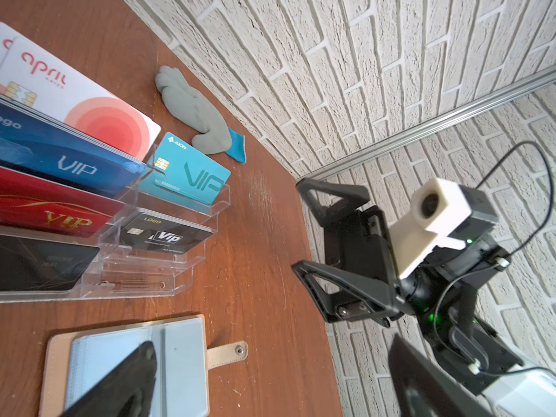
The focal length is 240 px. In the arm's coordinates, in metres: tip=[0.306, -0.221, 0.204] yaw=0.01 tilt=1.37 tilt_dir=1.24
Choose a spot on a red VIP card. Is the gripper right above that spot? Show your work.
Red VIP card: at (24, 201)
Going straight down, the gripper lands at: (44, 391)
Offset right in the image ≈ -0.079 m
Offset up in the image ≈ 0.084 m
Image right, in the arm's axes = (cos(yaw), sin(yaw)) = (cos(0.01), sin(0.01)) = (1.000, 0.010)
Image up, in the arm's axes = (-sin(yaw), cos(yaw)) = (-0.010, 1.000)
Move = offset right × image right + offset up × image up = -0.079 × (1.000, 0.010) + 0.084 × (-0.010, 1.000) = (-0.080, 0.083) m
Target = tip + move = (0.306, -0.221) + (-0.080, 0.083) = (0.226, -0.138) m
Length of the move = √((-0.080)² + 0.083²) = 0.115 m
Lined up (within 0.02 m)? 0.115 ≥ 0.02, so no
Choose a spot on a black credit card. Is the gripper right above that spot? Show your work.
Black credit card: at (17, 271)
Going straight down, the gripper lands at: (44, 391)
Offset right in the image ≈ -0.057 m
Offset up in the image ≈ 0.057 m
Image right, in the arm's axes = (cos(yaw), sin(yaw)) = (cos(0.01), sin(0.01)) = (1.000, 0.010)
Image up, in the arm's axes = (-sin(yaw), cos(yaw)) = (-0.010, 1.000)
Move = offset right × image right + offset up × image up = -0.057 × (1.000, 0.010) + 0.057 × (-0.010, 1.000) = (-0.058, 0.056) m
Target = tip + move = (0.306, -0.221) + (-0.058, 0.056) = (0.248, -0.165) m
Length of the move = √((-0.058)² + 0.056²) = 0.081 m
Lined up (within 0.02 m)? 0.081 ≥ 0.02, so no
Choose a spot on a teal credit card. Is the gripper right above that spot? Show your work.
Teal credit card: at (185, 173)
Going straight down, the gripper lands at: (44, 391)
Offset right in the image ≈ -0.003 m
Offset up in the image ≈ 0.161 m
Image right, in the arm's axes = (cos(yaw), sin(yaw)) = (cos(0.01), sin(0.01)) = (1.000, 0.010)
Image up, in the arm's axes = (-sin(yaw), cos(yaw)) = (-0.010, 1.000)
Move = offset right × image right + offset up × image up = -0.003 × (1.000, 0.010) + 0.161 × (-0.010, 1.000) = (-0.005, 0.161) m
Target = tip + move = (0.306, -0.221) + (-0.005, 0.161) = (0.301, -0.060) m
Length of the move = √((-0.005)² + 0.161²) = 0.161 m
Lined up (within 0.02 m)? 0.161 ≥ 0.02, so no
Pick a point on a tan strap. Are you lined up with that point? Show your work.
Tan strap: at (225, 354)
Going straight down, the gripper lands at: (44, 391)
Offset right in the image ≈ 0.177 m
Offset up in the image ≈ 0.052 m
Image right, in the arm's axes = (cos(yaw), sin(yaw)) = (cos(0.01), sin(0.01)) = (1.000, 0.010)
Image up, in the arm's axes = (-sin(yaw), cos(yaw)) = (-0.010, 1.000)
Move = offset right × image right + offset up × image up = 0.177 × (1.000, 0.010) + 0.052 × (-0.010, 1.000) = (0.176, 0.054) m
Target = tip + move = (0.306, -0.221) + (0.176, 0.054) = (0.482, -0.167) m
Length of the move = √(0.176² + 0.054²) = 0.184 m
Lined up (within 0.02 m)? 0.184 ≥ 0.02, so no
